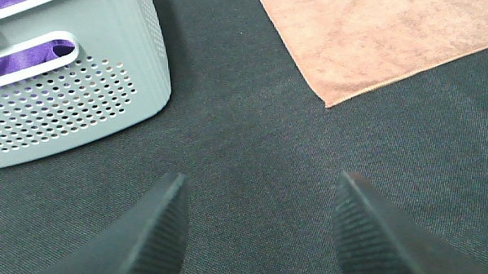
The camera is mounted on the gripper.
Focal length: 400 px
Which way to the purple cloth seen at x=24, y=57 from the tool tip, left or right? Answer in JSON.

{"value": "left"}

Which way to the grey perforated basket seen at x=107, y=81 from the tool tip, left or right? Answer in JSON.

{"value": "left"}

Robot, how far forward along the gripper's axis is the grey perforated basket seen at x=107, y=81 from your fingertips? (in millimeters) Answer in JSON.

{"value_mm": 270}

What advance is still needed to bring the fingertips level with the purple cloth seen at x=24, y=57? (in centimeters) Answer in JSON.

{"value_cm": 23.9}

